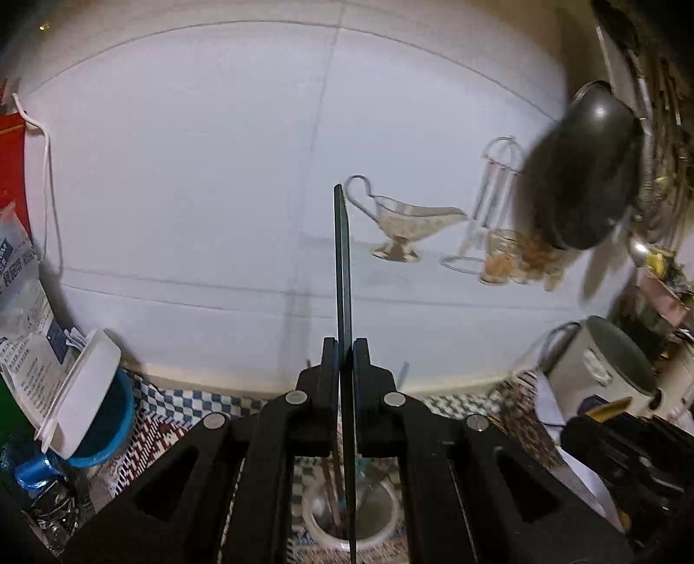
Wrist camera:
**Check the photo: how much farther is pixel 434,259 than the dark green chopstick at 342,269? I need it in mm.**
141 mm.

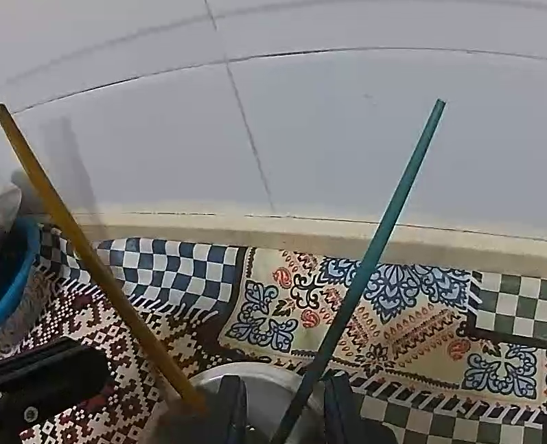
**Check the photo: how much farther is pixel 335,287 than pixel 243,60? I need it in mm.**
55 mm.

